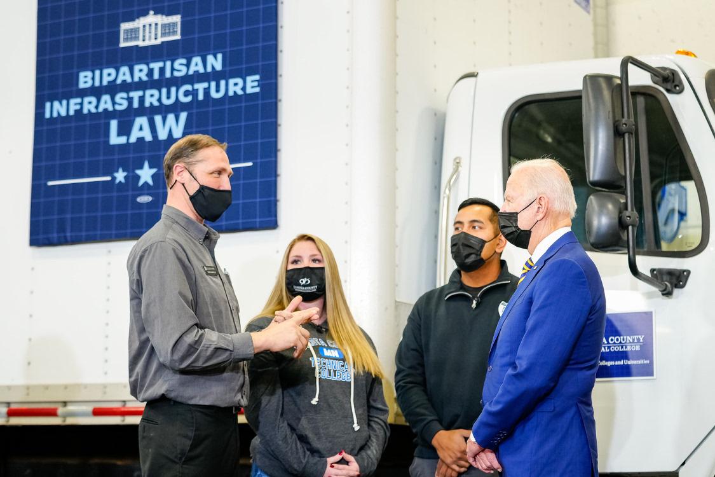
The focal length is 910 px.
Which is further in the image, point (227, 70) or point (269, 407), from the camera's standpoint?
point (227, 70)

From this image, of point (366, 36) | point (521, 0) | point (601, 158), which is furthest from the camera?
point (521, 0)

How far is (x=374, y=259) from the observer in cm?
416

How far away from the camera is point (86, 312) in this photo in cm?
471

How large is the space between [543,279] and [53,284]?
2.84 m

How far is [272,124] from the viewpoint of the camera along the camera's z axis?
14.7 ft

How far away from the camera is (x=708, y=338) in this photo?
12.7 ft

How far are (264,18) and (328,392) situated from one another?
1.92 meters

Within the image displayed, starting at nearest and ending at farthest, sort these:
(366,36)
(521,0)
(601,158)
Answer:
(601,158) → (366,36) → (521,0)

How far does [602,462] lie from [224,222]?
2079 mm

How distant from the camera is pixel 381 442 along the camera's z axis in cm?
388

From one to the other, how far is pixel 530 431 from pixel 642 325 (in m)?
1.20

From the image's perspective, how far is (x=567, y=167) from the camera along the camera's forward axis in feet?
14.3

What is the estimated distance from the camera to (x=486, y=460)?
3.13m

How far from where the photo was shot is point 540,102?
4.46m

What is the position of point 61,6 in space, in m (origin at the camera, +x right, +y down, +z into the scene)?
(-1.65, -1.29, 5.10)

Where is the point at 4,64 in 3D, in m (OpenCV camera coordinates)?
(-2.01, -0.99, 5.20)

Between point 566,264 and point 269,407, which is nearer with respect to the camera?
point 566,264

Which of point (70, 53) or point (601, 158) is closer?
point (601, 158)

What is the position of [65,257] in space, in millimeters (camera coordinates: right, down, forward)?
(-1533, 99, 4805)

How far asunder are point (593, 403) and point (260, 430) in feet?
4.84

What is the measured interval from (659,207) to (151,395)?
232 cm

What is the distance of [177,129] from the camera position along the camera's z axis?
4.64 metres
